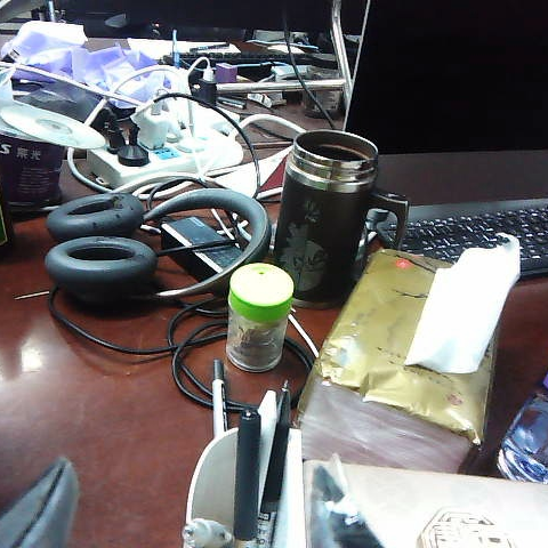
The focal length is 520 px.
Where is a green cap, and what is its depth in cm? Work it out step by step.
Pixel: (260, 288)
Endpoints: (230, 289), (291, 294)
Size in the image = √((291 - 230)² + (294 - 289)²) = 61 px
True size ≈ 4.8 cm
Distance from the camera = focal length × true size / size in the image = 520 × 4.8 / 61 = 40.9 cm
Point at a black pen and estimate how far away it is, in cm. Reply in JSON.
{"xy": [248, 434], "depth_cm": 23.4}
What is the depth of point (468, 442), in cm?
29.5
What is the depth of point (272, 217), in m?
0.661
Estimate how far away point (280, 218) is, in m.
0.498
